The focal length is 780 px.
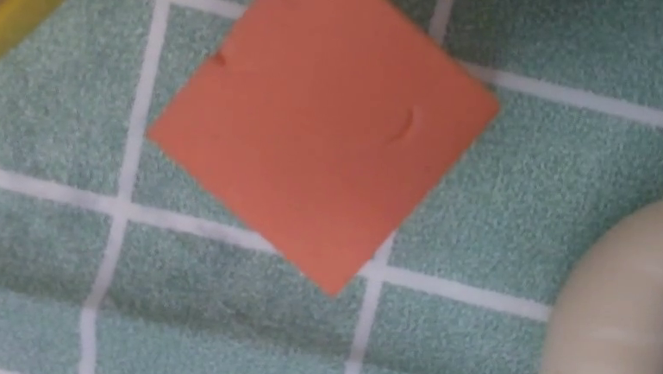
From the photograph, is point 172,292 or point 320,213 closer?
point 320,213

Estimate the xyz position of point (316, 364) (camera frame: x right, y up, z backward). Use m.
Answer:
(-0.003, -0.033, -0.150)

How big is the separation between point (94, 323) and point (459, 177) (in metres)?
0.073

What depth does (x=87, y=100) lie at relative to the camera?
149mm

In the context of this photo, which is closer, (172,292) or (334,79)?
(334,79)

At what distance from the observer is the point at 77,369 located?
0.158m

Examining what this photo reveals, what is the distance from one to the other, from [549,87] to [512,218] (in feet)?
0.082

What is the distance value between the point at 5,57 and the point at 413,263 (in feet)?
0.274

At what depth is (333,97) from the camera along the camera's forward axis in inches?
4.29

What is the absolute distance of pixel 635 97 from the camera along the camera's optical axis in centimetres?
13.3

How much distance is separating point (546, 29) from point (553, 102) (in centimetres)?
1.3

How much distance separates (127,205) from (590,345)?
0.283 feet

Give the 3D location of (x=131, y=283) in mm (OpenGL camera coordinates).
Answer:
(-37, -18, -153)

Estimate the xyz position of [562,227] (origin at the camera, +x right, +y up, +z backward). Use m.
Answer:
(0.042, -0.007, -0.139)

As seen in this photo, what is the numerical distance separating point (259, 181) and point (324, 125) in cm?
1.2

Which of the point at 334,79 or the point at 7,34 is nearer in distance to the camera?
the point at 334,79

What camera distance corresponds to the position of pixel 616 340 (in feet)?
0.379

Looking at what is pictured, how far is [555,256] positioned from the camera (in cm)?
14.0

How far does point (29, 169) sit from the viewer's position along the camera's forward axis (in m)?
0.152

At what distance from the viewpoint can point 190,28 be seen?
14.5cm

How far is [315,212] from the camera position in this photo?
4.41 inches
